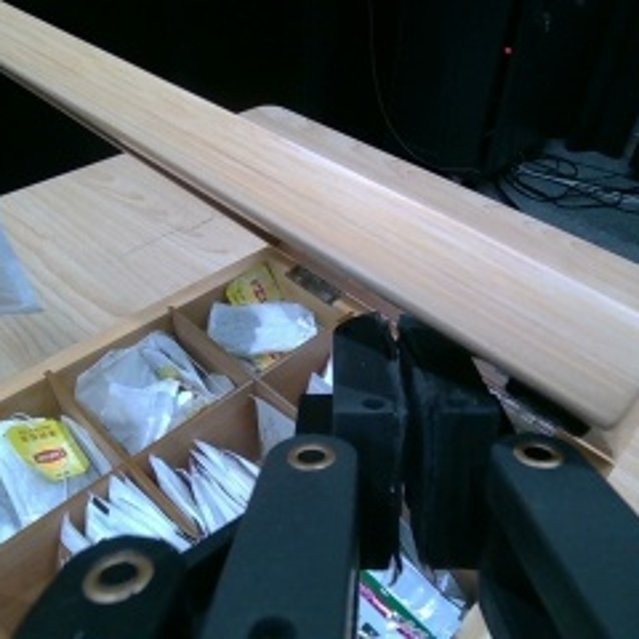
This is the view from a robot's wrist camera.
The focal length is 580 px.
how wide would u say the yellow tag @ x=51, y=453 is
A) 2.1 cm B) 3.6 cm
A

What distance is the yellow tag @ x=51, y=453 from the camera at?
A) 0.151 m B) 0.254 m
B

